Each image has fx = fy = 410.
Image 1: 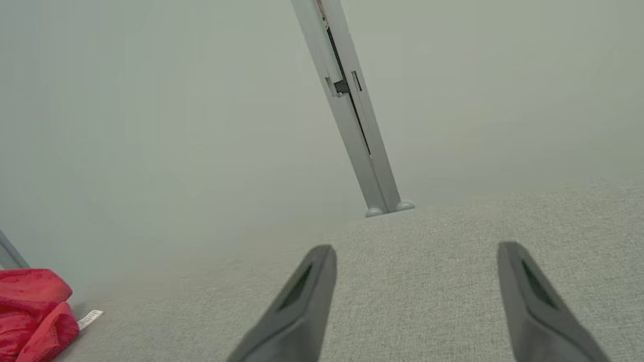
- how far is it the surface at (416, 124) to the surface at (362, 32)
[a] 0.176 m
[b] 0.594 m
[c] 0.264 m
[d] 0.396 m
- a
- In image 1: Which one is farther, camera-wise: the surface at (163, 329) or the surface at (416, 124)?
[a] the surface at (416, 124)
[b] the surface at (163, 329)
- a
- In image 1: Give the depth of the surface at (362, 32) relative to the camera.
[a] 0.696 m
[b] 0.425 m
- a
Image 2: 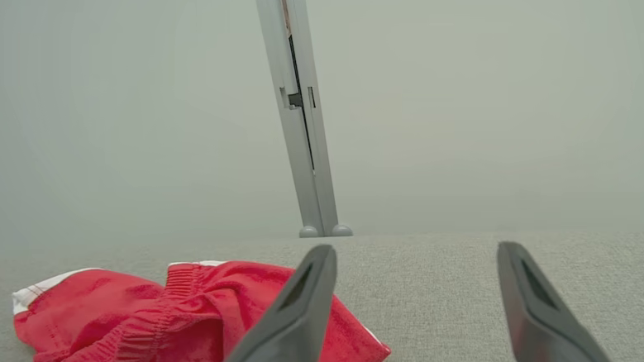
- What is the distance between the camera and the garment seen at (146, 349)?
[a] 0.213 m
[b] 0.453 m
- a
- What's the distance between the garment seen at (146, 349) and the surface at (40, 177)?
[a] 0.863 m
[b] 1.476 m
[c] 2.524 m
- a
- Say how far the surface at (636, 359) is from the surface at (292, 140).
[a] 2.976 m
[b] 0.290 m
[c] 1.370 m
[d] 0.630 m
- d
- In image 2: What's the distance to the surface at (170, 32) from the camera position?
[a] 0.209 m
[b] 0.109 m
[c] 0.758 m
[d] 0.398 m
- c
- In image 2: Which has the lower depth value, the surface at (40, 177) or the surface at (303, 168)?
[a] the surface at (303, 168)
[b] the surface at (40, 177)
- a
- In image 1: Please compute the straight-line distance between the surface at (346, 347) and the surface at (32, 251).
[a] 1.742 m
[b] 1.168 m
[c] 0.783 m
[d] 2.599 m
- b
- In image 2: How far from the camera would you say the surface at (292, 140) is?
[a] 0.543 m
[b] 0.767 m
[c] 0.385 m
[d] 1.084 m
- b
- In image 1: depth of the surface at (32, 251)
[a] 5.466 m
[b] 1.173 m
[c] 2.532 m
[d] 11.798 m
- b
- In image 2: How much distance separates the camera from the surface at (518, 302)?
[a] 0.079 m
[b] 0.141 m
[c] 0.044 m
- a
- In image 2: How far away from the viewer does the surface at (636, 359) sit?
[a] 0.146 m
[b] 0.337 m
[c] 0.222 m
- c
